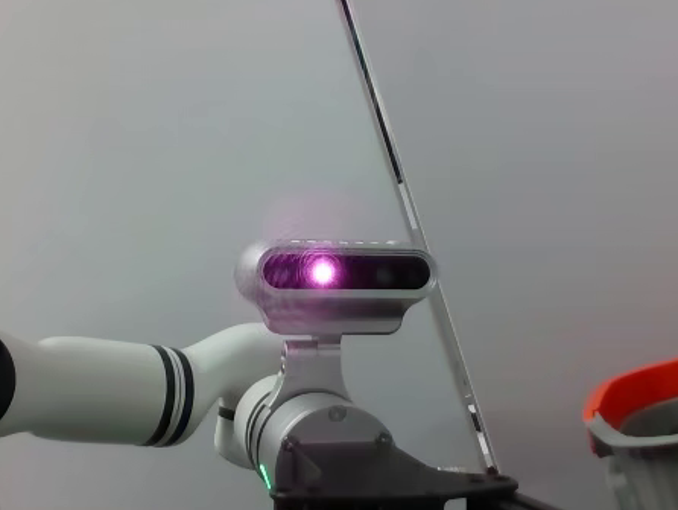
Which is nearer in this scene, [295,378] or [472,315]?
[295,378]

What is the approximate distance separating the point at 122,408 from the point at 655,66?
1.518 ft

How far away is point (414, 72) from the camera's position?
71.4 centimetres

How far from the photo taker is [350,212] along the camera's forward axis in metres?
0.712

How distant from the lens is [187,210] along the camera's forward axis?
0.722m

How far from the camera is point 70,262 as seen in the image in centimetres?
72.8

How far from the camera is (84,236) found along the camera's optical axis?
72.8 cm

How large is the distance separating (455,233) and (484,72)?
124 mm

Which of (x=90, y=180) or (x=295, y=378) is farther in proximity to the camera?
(x=90, y=180)

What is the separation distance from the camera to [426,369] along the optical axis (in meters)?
0.697

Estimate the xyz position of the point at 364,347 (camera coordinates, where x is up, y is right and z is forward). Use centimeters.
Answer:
(-7.1, 1.9, 70.3)

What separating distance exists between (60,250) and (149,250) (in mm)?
73

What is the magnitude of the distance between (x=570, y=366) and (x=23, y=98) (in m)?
0.473

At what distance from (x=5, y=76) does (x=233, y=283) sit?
0.247m

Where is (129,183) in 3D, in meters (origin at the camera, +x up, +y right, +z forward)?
(0.056, -0.165, 0.727)

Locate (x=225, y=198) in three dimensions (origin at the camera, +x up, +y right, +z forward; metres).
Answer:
(0.044, -0.089, 0.720)

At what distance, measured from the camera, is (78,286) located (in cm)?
72.6

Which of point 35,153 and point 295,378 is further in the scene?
point 35,153

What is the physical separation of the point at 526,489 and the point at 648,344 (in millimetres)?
138

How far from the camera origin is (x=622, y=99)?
0.698 metres

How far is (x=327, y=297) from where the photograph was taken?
0.447 m
